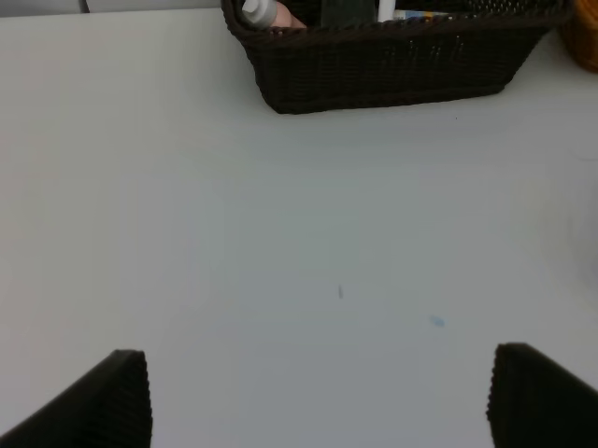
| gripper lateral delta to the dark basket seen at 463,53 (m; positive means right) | +0.127 |
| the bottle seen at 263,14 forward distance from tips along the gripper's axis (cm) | 34.6 |
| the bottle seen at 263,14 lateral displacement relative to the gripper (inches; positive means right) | -1.2 |
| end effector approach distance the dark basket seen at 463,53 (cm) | 37.4 |
